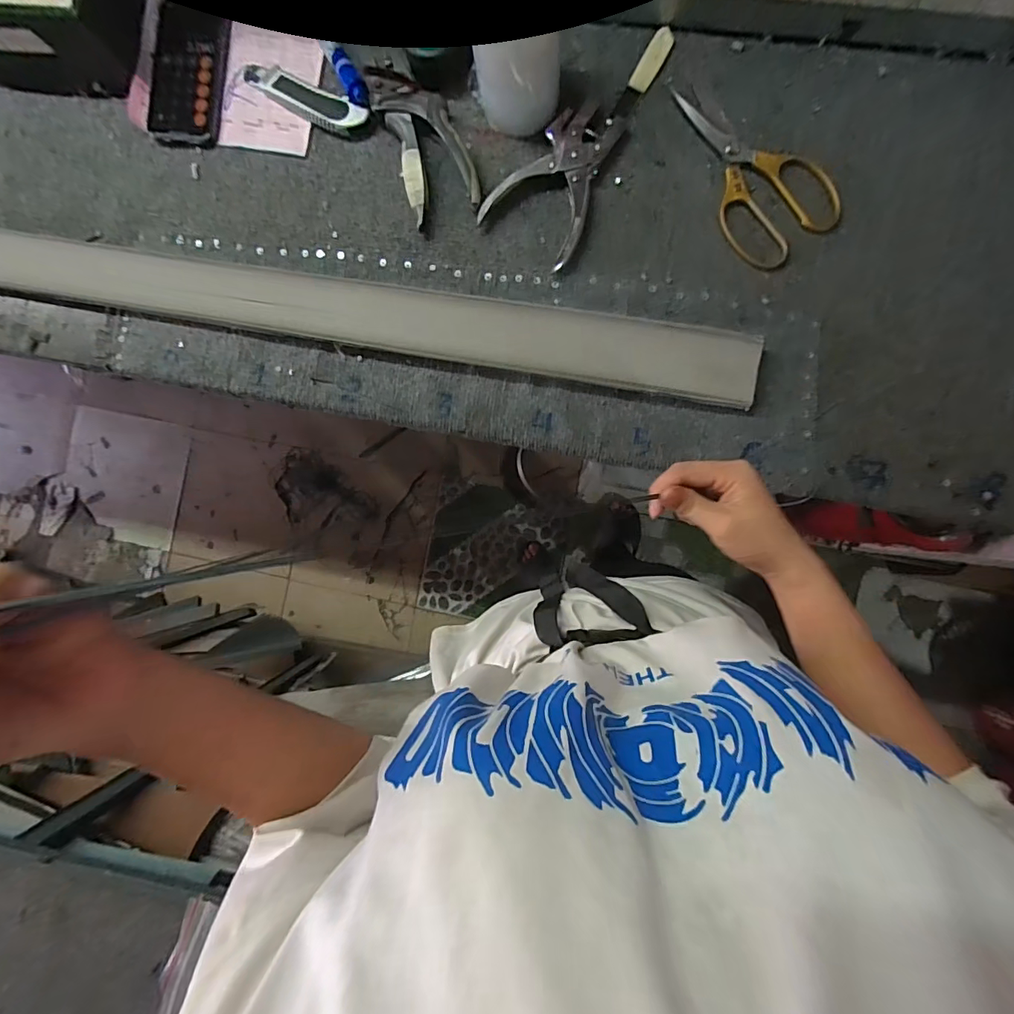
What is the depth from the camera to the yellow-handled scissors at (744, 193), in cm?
44.3
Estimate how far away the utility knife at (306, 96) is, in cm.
47.4
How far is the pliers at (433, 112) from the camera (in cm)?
46.2
